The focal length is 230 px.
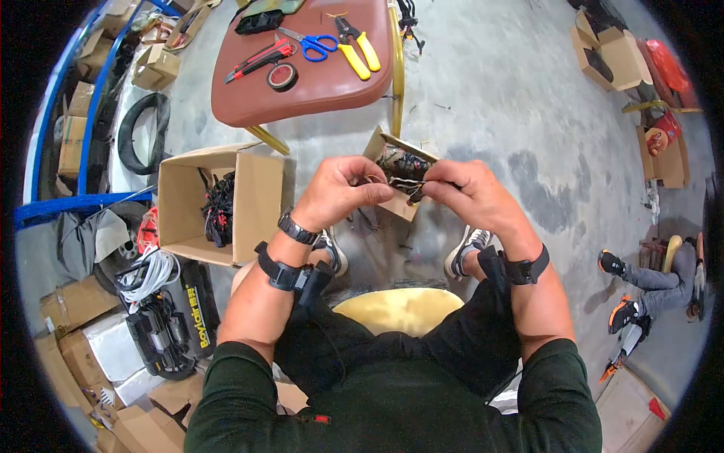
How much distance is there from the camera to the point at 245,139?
81.5cm

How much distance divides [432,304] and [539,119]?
85.8 cm

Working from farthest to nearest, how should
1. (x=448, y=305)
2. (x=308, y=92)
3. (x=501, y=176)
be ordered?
(x=501, y=176) > (x=448, y=305) > (x=308, y=92)

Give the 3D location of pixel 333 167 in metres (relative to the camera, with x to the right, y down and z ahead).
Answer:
(-0.040, -0.074, 0.265)

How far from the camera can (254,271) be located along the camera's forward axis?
28.5cm

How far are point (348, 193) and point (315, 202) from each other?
41mm

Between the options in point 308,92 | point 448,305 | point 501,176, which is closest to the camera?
point 308,92

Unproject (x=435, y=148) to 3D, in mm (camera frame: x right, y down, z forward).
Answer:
(235, -287, 753)

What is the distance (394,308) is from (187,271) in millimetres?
788

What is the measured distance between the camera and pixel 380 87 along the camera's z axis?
1.113 ft

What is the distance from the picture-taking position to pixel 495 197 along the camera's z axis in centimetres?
23.6

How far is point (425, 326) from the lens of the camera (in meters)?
0.498

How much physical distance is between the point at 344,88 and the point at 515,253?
13.80 inches

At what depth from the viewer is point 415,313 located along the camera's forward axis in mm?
514

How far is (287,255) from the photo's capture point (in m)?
0.282

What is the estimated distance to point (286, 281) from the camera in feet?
0.943

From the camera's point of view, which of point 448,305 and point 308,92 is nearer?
point 308,92

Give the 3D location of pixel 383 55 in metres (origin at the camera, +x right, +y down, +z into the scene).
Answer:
(0.026, -0.292, 0.305)

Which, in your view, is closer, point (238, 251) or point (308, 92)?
point (308, 92)

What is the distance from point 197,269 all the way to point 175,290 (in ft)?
0.481

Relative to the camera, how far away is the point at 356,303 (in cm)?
54.2

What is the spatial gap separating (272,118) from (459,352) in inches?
22.22
